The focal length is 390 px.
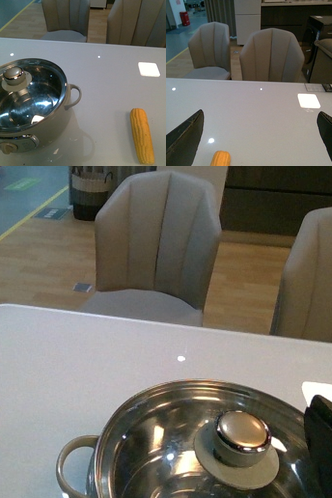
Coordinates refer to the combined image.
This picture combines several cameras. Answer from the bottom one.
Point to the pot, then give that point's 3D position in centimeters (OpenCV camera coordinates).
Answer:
[131,471], at (-3.4, 13.9, 38.6)

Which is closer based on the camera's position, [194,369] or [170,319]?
[194,369]

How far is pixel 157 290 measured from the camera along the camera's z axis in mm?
1625

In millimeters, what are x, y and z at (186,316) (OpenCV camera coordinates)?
(74, -56, 1464)

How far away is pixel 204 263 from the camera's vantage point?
141.2cm

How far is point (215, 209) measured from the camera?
1.346 meters

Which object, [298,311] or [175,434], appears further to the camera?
[298,311]

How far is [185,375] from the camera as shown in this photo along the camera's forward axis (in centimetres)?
69.2

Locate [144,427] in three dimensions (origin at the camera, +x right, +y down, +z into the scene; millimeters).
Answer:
(-23, 98, 398)

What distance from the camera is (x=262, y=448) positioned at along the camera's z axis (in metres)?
0.312

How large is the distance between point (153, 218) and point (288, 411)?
1175 mm

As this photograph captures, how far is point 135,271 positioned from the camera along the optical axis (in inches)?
62.31

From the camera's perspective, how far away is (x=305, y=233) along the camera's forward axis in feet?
3.748

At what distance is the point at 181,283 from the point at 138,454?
1.204m

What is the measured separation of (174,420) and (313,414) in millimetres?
326

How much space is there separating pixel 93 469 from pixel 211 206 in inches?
45.86

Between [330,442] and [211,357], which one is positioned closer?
[330,442]

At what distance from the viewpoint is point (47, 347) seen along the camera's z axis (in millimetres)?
715

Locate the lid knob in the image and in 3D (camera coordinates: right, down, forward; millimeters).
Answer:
[240,434], at (58, 80, 317)
